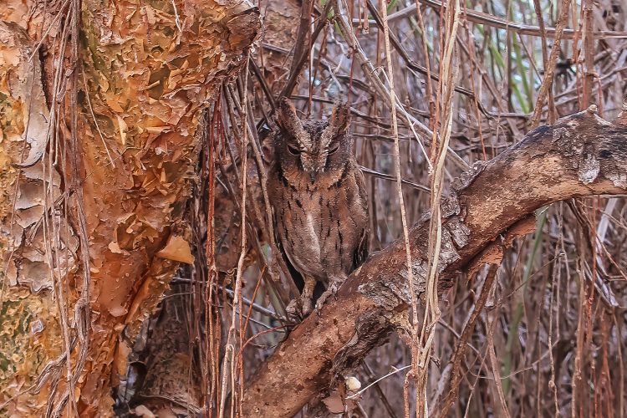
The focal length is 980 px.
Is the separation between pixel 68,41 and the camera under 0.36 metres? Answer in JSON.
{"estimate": false}
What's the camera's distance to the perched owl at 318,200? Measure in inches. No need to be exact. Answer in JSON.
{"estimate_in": 36}
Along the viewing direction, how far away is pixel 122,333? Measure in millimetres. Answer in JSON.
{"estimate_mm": 768}
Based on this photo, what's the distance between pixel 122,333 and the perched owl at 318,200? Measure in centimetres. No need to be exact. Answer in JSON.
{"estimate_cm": 24}
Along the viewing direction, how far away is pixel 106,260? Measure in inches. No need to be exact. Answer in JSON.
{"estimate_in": 29}
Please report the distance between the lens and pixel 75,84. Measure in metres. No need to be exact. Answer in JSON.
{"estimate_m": 0.69}
